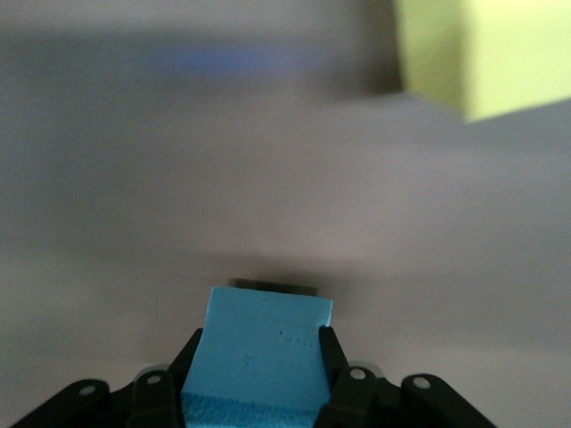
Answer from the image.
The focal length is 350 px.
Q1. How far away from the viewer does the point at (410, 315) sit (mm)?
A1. 179 millimetres

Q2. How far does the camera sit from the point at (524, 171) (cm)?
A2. 14.2 centimetres

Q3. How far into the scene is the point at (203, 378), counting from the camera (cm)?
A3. 12.3 centimetres

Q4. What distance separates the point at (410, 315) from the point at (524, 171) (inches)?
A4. 3.4 inches

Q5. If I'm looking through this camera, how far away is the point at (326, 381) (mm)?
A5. 127 millimetres

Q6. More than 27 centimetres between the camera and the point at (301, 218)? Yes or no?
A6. no

